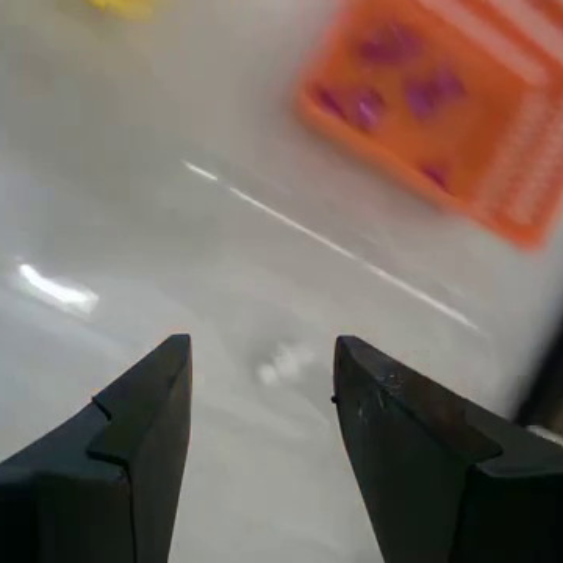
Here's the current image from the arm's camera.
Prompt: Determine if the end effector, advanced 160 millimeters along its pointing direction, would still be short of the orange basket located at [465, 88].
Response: yes

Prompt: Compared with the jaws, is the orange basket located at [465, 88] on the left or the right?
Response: right

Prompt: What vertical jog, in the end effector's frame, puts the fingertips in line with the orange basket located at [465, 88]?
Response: 57 millimeters up

